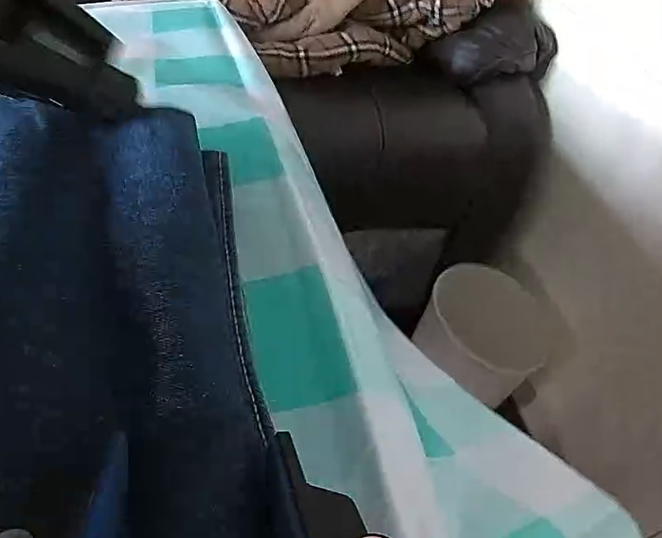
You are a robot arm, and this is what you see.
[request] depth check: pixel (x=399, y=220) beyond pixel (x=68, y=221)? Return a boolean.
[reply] true
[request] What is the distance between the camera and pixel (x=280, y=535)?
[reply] around 0.089 m
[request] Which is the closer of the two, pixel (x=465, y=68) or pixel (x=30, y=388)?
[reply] pixel (x=30, y=388)
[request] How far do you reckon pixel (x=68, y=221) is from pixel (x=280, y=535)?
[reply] around 0.113 m
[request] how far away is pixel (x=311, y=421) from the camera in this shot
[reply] around 0.158 m
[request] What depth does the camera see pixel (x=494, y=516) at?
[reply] around 0.197 m
